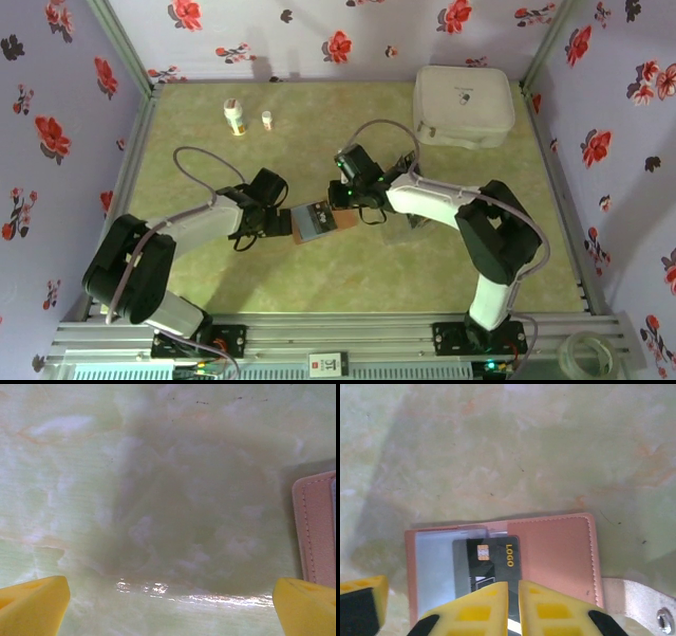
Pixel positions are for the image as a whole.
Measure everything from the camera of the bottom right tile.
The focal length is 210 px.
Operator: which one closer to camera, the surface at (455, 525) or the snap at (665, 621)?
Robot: The snap at (665, 621).
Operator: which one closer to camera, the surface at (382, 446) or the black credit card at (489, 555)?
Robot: The black credit card at (489, 555).
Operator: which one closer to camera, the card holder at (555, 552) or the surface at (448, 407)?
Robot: The card holder at (555, 552).
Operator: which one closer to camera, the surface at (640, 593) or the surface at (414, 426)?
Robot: The surface at (640, 593).
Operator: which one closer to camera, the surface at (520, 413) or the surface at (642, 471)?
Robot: The surface at (642, 471).
